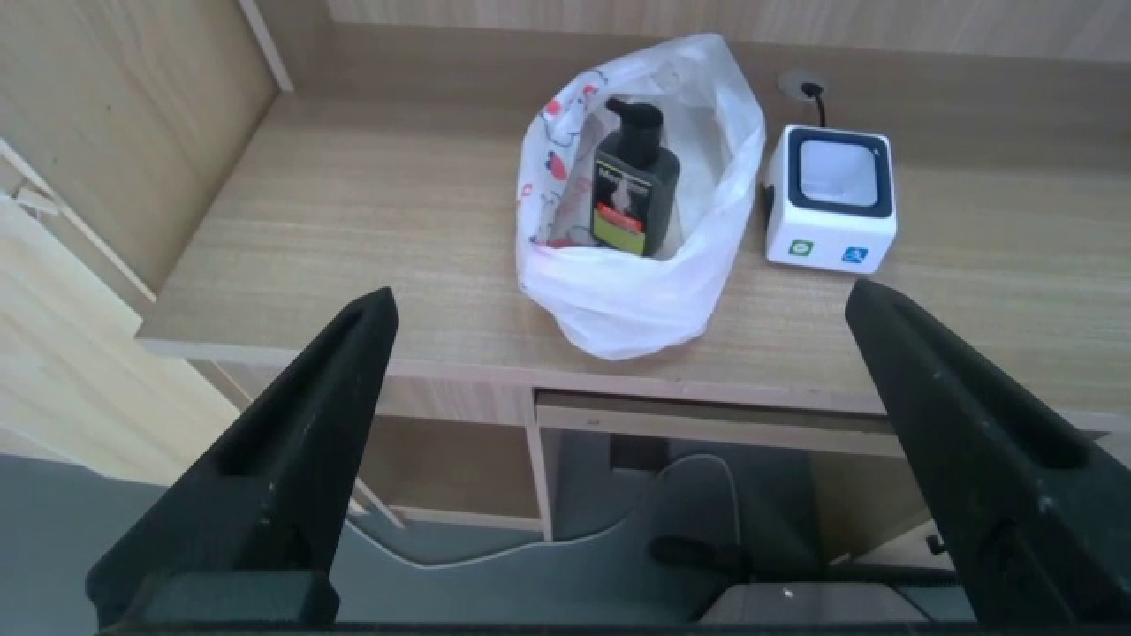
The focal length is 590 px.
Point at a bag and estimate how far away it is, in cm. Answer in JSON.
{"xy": [630, 302], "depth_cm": 41.3}
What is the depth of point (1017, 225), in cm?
54.2
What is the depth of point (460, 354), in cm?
46.1
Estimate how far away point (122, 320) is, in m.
0.535
